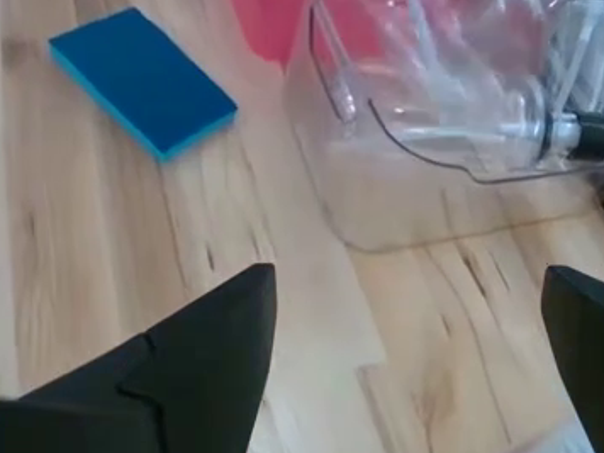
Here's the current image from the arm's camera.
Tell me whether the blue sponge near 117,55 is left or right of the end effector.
left
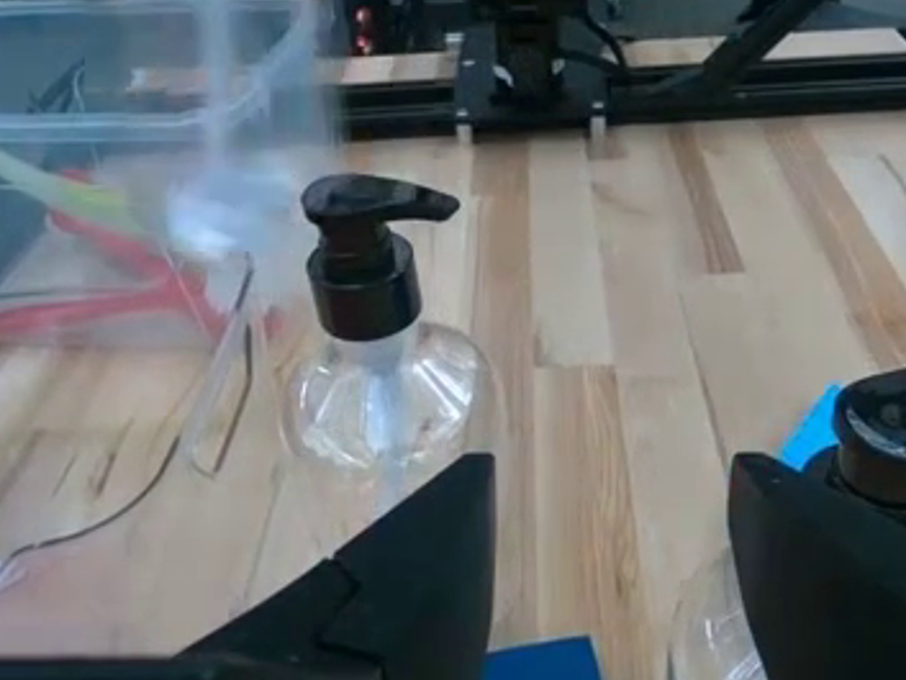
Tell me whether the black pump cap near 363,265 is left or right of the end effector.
left
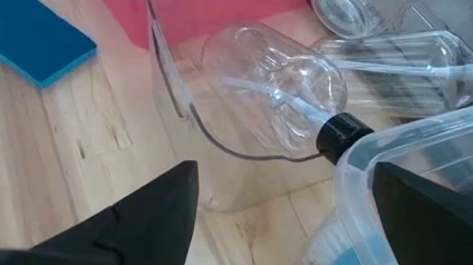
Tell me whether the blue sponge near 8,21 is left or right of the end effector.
left
